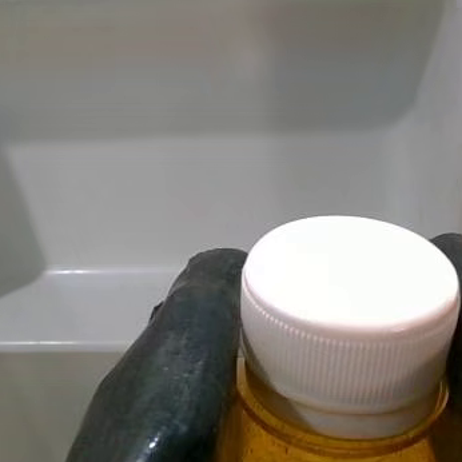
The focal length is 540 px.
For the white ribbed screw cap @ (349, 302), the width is 2.7 cm.
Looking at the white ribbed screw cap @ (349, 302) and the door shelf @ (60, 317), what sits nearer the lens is the white ribbed screw cap.
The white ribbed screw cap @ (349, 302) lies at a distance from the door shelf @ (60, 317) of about 30.9 cm.
